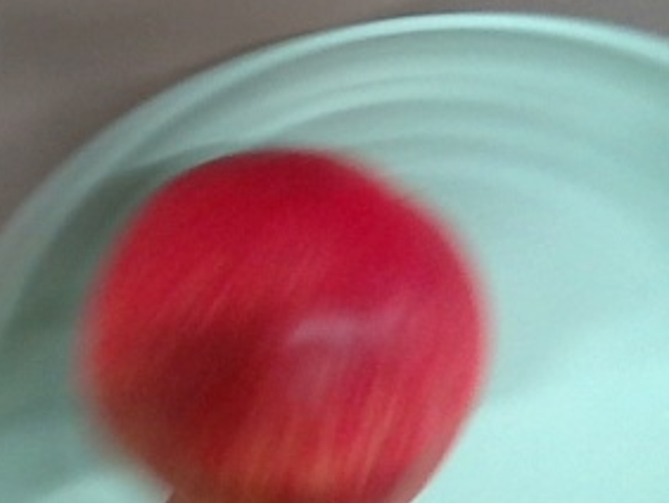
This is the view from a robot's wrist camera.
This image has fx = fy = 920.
depth to the fruit at (x=283, y=352) - 0.16 m
depth to the spot at (x=622, y=160) - 0.21 m
depth to the spot at (x=376, y=300) - 0.16 m
depth to the spot at (x=155, y=349) - 0.16 m
depth to the spot at (x=20, y=302) - 0.21 m
depth to the spot at (x=440, y=366) - 0.17 m
distance from camera to the spot at (x=665, y=338) - 0.23 m
